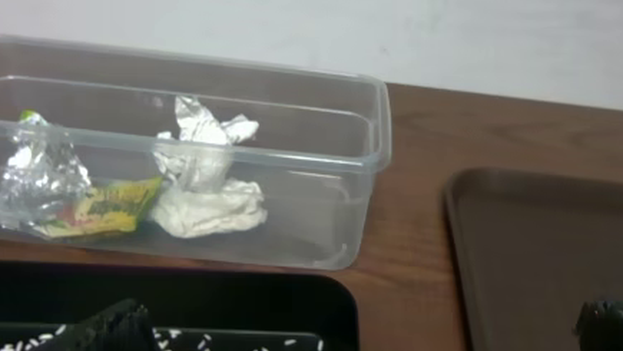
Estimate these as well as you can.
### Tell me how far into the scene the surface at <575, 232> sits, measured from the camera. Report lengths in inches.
14.7

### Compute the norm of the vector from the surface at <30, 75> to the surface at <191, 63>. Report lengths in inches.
5.2

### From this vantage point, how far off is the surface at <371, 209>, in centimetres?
38.8

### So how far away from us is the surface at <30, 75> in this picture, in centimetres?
39.5

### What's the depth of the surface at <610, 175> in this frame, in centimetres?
44.9

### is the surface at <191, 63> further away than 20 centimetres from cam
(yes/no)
yes

